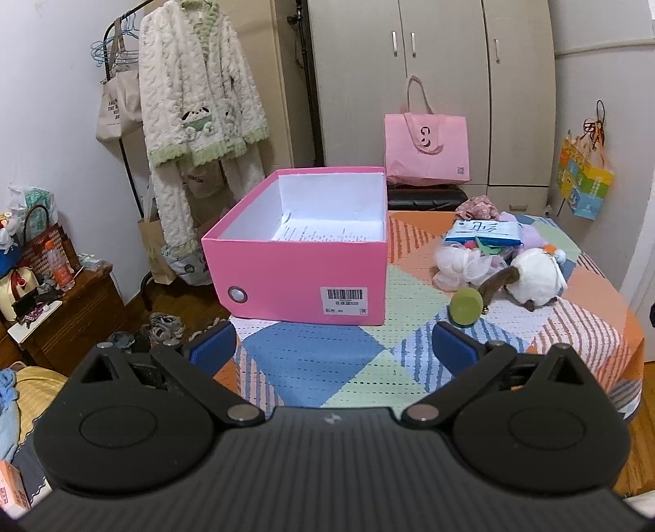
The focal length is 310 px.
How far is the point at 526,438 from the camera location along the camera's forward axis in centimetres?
4.4

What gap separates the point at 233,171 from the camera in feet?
4.143

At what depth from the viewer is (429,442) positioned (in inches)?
1.95

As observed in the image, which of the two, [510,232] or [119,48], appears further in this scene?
[119,48]

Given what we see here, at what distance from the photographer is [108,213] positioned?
1182 millimetres

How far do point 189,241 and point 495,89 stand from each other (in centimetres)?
132.0

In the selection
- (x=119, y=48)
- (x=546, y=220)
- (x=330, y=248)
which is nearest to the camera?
(x=330, y=248)

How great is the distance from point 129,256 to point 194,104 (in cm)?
90.7

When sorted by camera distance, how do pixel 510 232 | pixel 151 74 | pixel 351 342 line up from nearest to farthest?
pixel 351 342
pixel 510 232
pixel 151 74

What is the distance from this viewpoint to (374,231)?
54.3 centimetres

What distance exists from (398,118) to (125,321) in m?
1.271

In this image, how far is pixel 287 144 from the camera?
1.306 m

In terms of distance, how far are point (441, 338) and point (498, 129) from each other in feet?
4.132

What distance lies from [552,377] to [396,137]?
3.608ft

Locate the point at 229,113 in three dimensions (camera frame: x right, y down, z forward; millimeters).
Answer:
(-387, -532, 1043)

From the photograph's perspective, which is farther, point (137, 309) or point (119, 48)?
point (137, 309)

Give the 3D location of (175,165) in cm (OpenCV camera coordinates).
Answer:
(-51.6, -29.1, 89.9)

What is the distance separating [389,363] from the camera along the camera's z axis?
295 mm

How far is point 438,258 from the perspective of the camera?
15.05 inches

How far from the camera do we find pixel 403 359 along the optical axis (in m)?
0.295

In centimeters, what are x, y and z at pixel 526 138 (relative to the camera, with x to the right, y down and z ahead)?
(84.0, -49.2, 105.0)

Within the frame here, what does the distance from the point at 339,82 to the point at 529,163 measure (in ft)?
2.909

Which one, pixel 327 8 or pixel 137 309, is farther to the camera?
pixel 137 309
